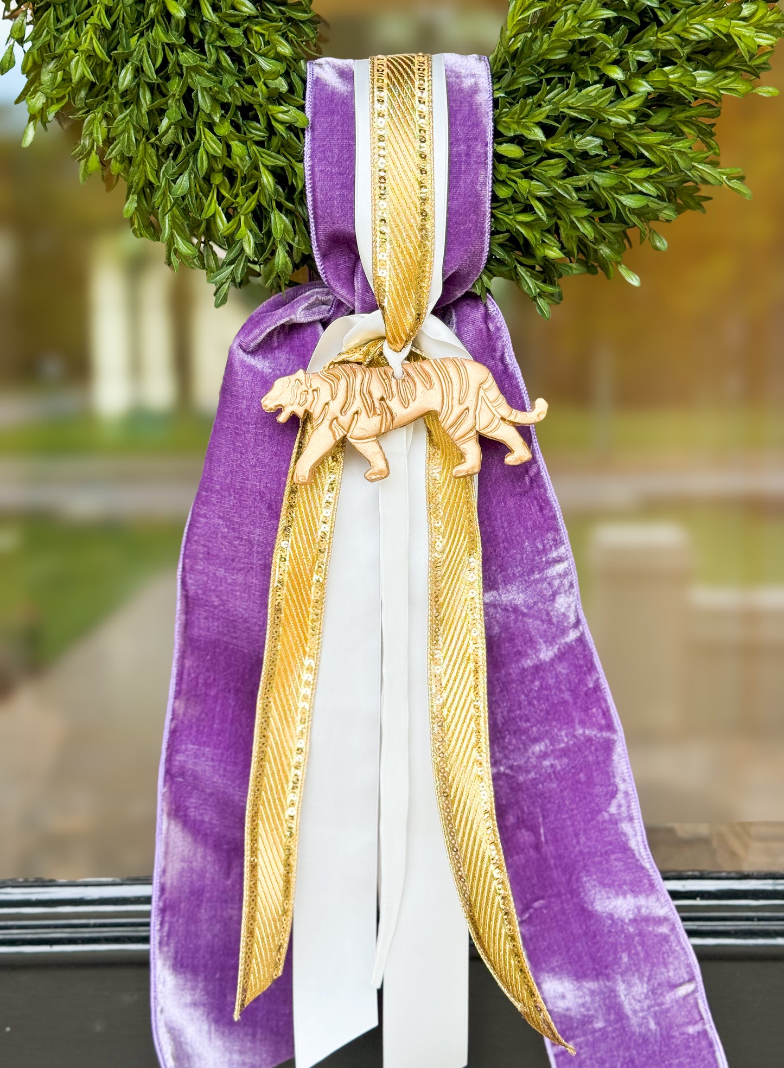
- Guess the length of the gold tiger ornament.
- 159 mm.
